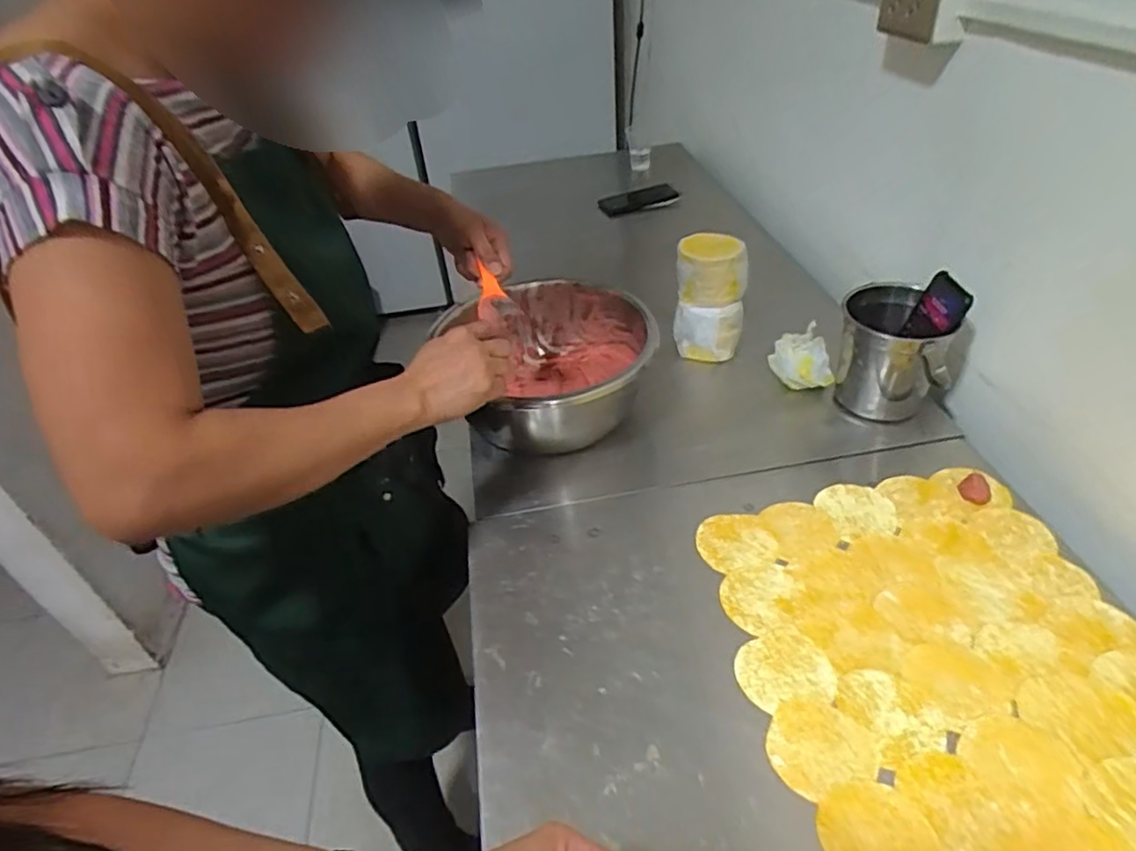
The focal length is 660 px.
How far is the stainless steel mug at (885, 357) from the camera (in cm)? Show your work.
Opposite edges: (896, 282), (896, 422)
Actual span ≈ 17.8 cm
Apparent span = 422 - 282 = 140 px
Depth = focal length · actual span / apparent span = 660 · 17.8 / 140 = 83.9 cm
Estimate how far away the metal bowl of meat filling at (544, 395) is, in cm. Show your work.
Opposite edges: (430, 335), (659, 335)
Actual span ≈ 30.9 cm
Apparent span = 659 - 430 = 229 px
Depth = focal length · actual span / apparent span = 660 · 30.9 / 229 = 89.1 cm
